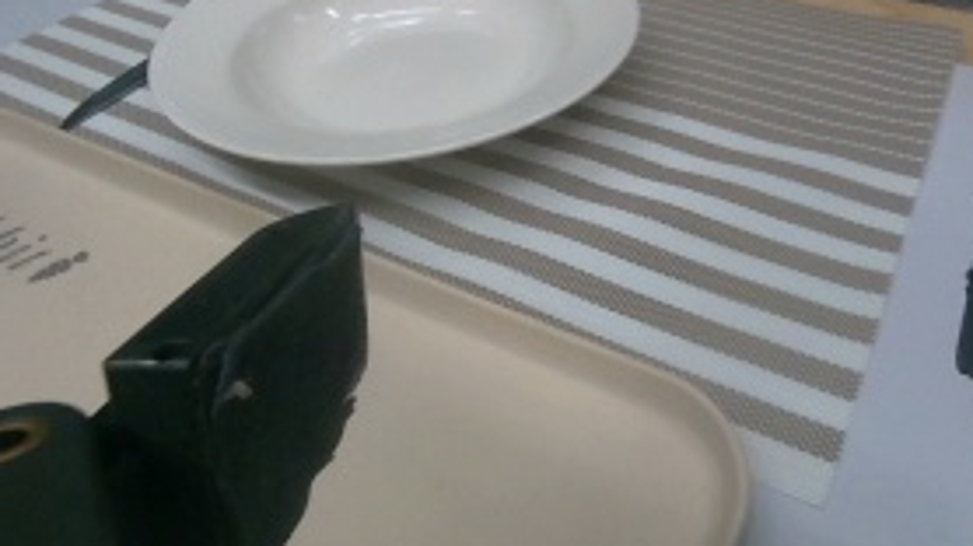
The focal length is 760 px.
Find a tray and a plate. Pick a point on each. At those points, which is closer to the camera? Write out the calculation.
Tray: pixel (512, 484), depth: about 20.9 cm
Plate: pixel (390, 33), depth: about 38.8 cm
Comparison: 20.9 < 38.8
Closer to the camera: tray
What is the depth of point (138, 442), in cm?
6.2
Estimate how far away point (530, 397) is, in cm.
22.9
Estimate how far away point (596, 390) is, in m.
0.228
